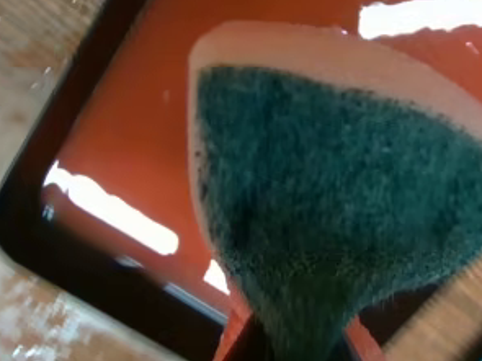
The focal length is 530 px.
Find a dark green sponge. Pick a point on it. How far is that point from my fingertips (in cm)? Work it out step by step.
Where the fingertips would meet: at (285, 341), depth ≈ 9.5 cm
Dark green sponge: at (360, 195), depth ≈ 7.4 cm
Forward = object depth - fingertip depth = 7.4 - 9.5 = -2.1 cm
Right of the fingertips ≈ 1.1 cm
Down from the fingertips ≈ -2.8 cm
Distance = √(forward² + right² + down²) = √((-2.1)² + 1.1² + (-2.8)²) = 3.7 cm
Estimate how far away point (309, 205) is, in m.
0.07
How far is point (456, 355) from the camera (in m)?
0.30
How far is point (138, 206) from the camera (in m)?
0.27
